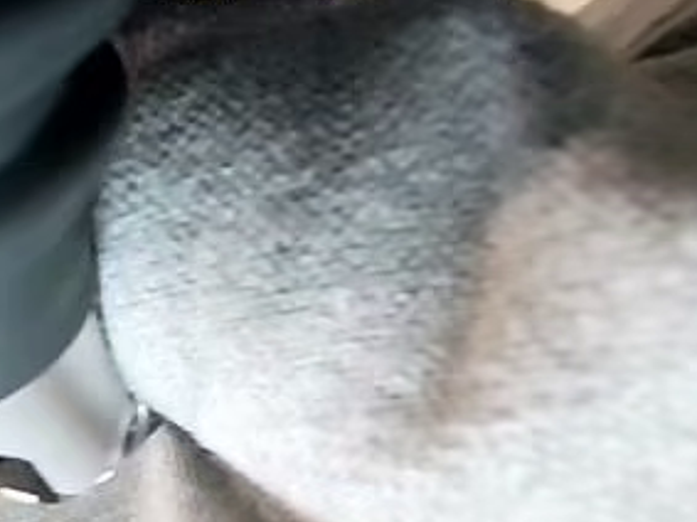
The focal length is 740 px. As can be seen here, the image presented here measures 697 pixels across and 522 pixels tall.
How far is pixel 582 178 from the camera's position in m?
0.07

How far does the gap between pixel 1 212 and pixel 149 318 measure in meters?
0.02

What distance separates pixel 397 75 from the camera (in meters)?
0.08

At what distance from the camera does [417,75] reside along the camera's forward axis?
0.269 ft

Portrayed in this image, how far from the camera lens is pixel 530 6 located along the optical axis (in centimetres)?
8.6

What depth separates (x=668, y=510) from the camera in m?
0.07

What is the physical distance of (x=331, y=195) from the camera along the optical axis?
0.259 feet

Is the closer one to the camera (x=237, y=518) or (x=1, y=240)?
(x=1, y=240)

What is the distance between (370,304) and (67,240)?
1.26 inches

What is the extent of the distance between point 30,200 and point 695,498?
0.07m

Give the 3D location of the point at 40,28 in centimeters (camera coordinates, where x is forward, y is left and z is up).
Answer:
(4.8, 2.1, 1.6)

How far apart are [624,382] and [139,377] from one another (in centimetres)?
5.0

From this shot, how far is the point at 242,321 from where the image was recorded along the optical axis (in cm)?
7.9

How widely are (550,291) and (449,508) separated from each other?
0.02 m

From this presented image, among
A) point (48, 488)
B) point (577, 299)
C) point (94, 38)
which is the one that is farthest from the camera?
point (48, 488)

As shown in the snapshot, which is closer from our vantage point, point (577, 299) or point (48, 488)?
point (577, 299)

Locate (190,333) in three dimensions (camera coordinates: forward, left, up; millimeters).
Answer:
(80, 17, -8)

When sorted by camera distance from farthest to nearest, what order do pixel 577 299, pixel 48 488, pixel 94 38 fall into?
1. pixel 48 488
2. pixel 577 299
3. pixel 94 38

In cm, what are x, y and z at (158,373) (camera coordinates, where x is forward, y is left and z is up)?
(8.4, 2.2, -1.3)

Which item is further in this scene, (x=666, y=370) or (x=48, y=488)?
(x=48, y=488)

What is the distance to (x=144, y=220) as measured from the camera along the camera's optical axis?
0.257ft

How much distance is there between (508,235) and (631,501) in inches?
1.04

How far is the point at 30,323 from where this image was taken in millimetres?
74
